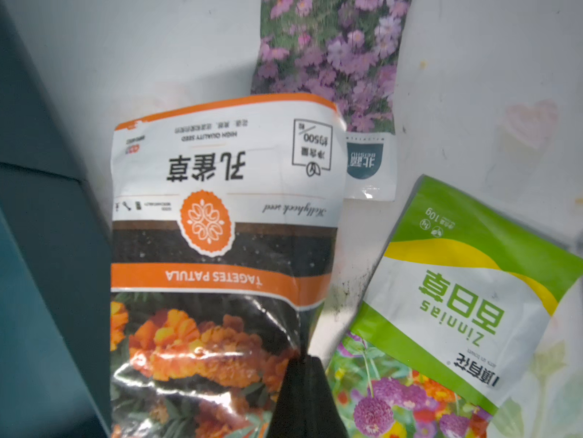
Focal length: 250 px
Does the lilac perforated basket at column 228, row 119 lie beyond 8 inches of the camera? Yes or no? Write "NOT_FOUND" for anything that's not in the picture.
NOT_FOUND
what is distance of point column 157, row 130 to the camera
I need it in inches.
4.0 inches.
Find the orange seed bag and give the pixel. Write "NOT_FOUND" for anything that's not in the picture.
column 218, row 243
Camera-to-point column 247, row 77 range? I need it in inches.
7.7 inches.
